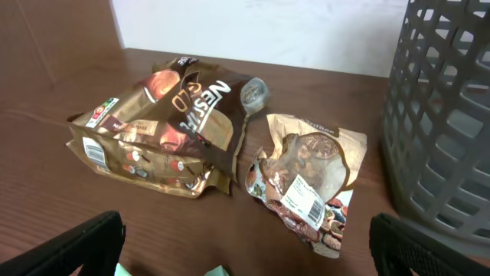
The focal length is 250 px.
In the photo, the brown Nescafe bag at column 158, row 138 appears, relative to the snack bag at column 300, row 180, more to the left.
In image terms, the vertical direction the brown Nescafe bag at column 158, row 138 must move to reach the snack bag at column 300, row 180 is down.
